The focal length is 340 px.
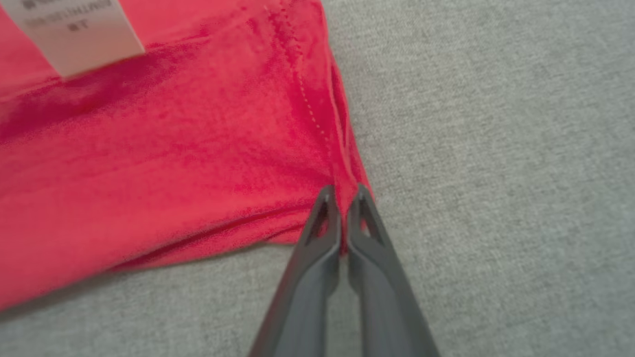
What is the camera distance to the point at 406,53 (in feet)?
0.419

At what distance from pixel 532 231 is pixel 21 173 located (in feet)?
0.553

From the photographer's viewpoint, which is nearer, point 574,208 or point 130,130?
point 574,208

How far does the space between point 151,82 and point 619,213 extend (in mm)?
163

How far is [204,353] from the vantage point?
96mm

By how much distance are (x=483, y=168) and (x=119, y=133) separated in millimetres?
125

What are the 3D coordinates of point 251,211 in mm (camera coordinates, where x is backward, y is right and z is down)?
(-106, -20, 10)

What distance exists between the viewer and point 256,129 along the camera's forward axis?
0.116 meters

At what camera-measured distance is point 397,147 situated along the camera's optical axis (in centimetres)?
11.2

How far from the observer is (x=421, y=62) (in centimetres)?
12.5

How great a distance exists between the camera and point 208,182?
0.112m

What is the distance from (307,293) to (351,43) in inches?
3.97

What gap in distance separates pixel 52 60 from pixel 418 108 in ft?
0.426

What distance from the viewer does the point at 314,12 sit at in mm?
130

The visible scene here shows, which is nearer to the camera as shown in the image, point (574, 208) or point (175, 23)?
point (574, 208)

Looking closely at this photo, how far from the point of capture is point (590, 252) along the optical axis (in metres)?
0.094

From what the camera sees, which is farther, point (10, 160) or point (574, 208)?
point (10, 160)

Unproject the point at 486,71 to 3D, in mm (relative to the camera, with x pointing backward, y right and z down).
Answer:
(-121, 63, -40)

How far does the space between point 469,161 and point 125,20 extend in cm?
12.6

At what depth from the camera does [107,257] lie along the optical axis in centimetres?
10.4

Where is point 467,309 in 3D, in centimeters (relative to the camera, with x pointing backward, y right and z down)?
(-9.2, 4.2, 3.6)
